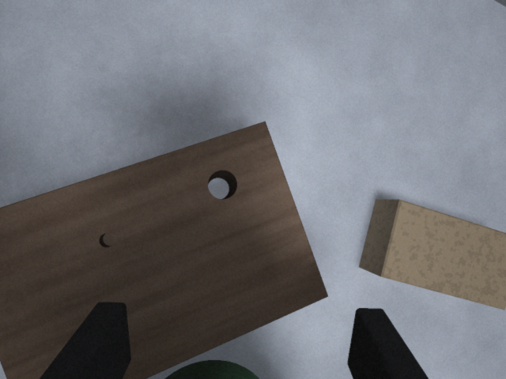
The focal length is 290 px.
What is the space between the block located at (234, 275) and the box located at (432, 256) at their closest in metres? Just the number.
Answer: 0.03
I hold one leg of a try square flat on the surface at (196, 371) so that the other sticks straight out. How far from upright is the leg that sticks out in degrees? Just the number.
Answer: 80
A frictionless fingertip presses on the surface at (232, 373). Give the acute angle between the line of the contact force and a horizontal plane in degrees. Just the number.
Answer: 9
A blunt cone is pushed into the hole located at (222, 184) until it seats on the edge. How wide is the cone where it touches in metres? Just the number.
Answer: 0.01
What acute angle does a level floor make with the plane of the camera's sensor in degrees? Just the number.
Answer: 10
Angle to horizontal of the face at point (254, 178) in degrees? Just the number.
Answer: 0
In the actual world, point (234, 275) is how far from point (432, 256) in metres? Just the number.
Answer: 0.10
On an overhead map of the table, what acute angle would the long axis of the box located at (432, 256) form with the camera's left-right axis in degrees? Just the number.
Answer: 16
